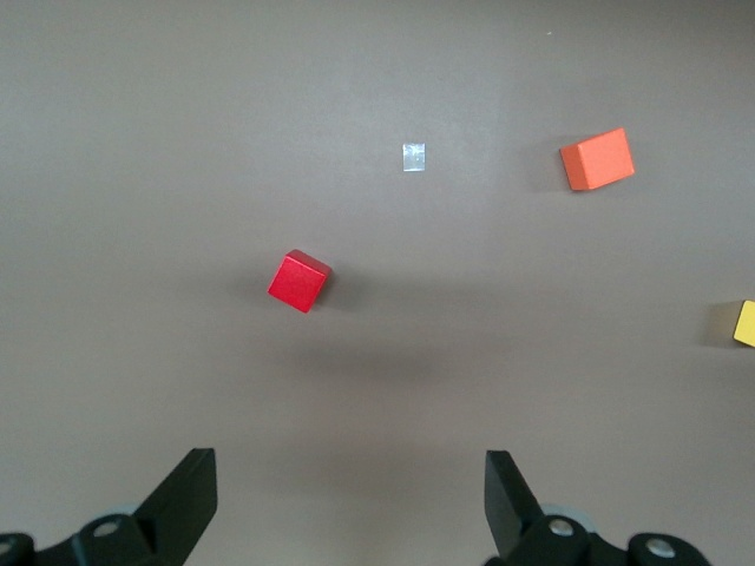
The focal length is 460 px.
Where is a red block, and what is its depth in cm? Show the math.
Location: (300, 277)
Edges: (286, 302), (311, 258)
Span in the image = √((311 − 286)² + (302 − 258)²) = 51 px
Actual span ≈ 5.6 cm
Distance = focal length × actual span ÷ span in the image = 460 × 5.6 ÷ 51 = 50.5 cm
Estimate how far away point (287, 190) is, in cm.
51.7
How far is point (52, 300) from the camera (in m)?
0.54
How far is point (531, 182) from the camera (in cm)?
51.5
